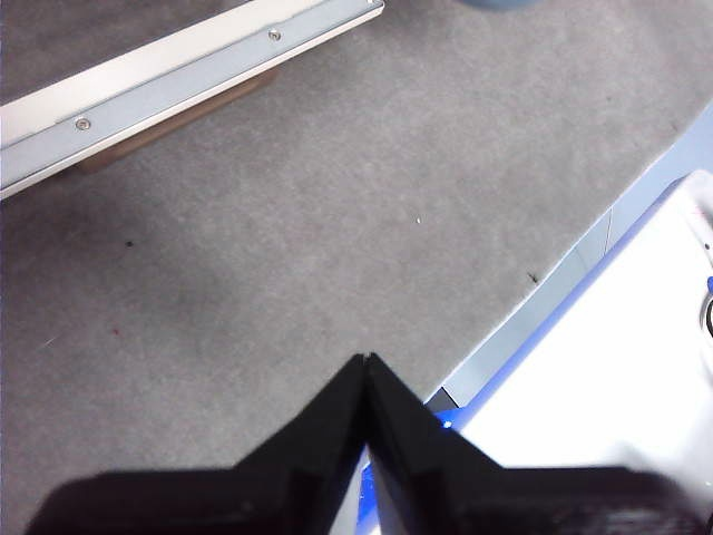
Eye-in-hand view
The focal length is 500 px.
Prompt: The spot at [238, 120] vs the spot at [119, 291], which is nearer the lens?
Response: spot at [119, 291]

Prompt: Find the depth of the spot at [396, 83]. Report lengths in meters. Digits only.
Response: 0.378

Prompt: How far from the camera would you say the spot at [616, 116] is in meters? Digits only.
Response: 0.453

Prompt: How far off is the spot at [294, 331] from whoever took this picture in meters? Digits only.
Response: 0.302

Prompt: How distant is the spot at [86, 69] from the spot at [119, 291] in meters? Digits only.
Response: 0.137

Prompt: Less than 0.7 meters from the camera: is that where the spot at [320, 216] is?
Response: yes

